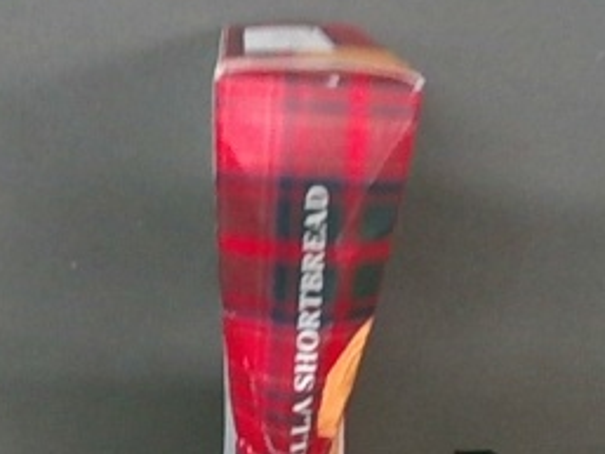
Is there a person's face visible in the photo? No, there isn't.
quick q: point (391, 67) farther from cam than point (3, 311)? no
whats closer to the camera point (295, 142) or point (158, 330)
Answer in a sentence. Looking at point (295, 142) and point (158, 330), the camera sits closer to point (295, 142).
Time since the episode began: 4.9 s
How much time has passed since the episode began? 4.9 s
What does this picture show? A red tartan-patterned package of shortbread stands out against a plain dark grey background.
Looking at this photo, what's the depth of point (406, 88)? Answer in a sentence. In this image, the depth of point (406, 88) is roughly 17.7 centimetres.
